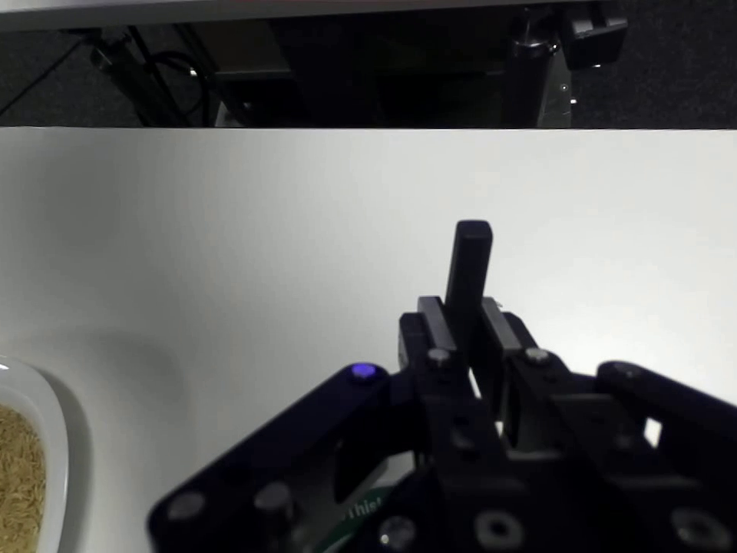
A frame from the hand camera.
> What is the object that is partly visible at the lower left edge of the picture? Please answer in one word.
Bowl
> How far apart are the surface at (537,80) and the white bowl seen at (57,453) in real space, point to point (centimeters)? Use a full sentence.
The real-world distance between the surface at (537,80) and the white bowl seen at (57,453) is approximately 49.3 centimetres.
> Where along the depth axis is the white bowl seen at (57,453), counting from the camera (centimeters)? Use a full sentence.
The camera is separated from the white bowl seen at (57,453) by 32.2 centimetres.
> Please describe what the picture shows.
A black robotic gripper holds a dark, bar-shaped object above a white table, with part of a white bowl of brown, grain-like material at the left edge and dark equipment beyond the table.
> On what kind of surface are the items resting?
A plain white tabletop
